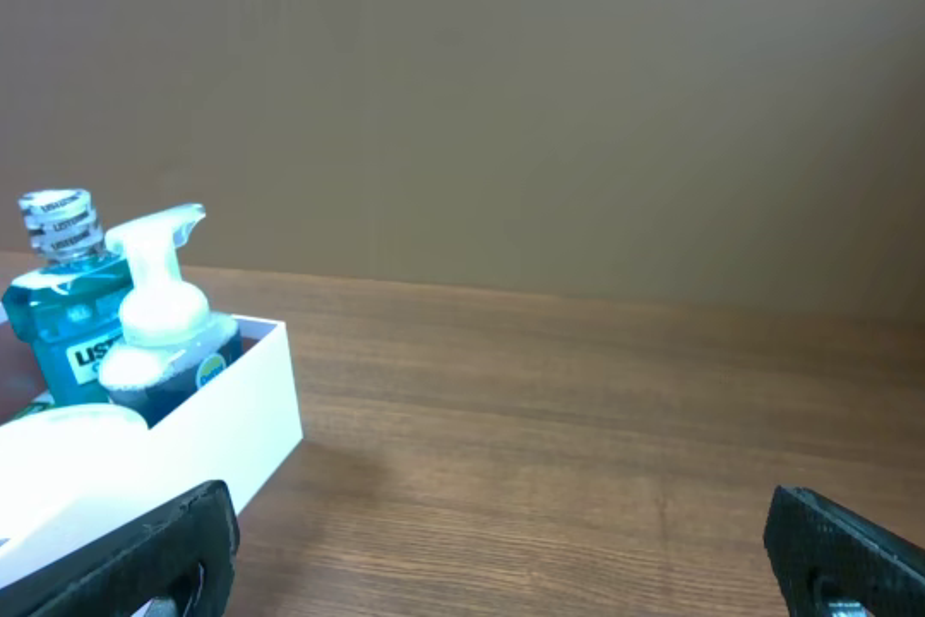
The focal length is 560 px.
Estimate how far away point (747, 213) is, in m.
0.579
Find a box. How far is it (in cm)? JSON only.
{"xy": [225, 439], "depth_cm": 30.5}
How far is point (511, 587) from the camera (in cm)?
29.2
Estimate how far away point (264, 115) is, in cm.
57.8
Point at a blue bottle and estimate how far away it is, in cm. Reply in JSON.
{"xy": [62, 300], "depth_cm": 29.2}
